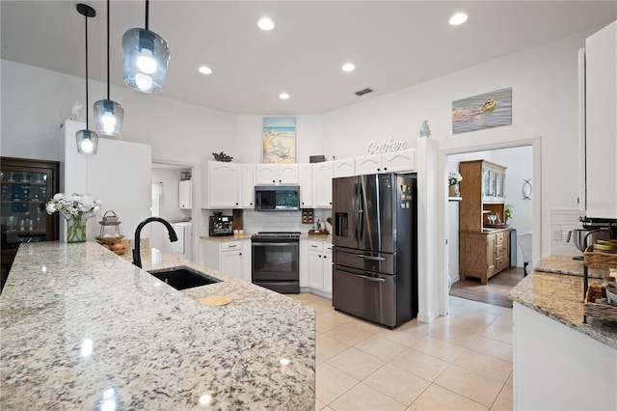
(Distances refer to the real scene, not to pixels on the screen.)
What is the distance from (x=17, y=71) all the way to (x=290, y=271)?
4113 millimetres

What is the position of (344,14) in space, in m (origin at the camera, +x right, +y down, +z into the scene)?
(0.31, -1.62, 2.41)

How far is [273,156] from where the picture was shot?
4.98m

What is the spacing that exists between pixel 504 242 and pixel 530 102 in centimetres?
379

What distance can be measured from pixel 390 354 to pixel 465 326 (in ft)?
3.87

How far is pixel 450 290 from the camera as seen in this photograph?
4.57 metres

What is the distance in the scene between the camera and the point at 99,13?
238 cm

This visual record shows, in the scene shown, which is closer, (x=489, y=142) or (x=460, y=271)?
(x=489, y=142)

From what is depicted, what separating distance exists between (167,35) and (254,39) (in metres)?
0.82

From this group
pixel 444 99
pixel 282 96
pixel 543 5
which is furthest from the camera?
pixel 282 96

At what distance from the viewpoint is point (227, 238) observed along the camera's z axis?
14.5 ft

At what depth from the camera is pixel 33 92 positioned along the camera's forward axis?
10.7 feet

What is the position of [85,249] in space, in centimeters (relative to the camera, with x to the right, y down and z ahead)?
(-183, 36, 232)

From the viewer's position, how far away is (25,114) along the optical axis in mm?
3189

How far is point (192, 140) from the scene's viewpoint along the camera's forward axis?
4.55 meters

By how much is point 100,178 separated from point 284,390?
3.49 metres

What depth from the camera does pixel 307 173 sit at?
4.69 m

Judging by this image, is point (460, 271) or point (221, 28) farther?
point (460, 271)

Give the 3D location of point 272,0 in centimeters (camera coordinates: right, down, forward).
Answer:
(-29, -162, 224)

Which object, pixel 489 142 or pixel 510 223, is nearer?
pixel 489 142

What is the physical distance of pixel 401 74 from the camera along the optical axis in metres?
3.52

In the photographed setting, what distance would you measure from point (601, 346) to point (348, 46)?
114 inches

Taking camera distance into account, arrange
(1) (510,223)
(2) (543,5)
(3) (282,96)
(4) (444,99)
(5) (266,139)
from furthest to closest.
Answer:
(1) (510,223)
(5) (266,139)
(3) (282,96)
(4) (444,99)
(2) (543,5)
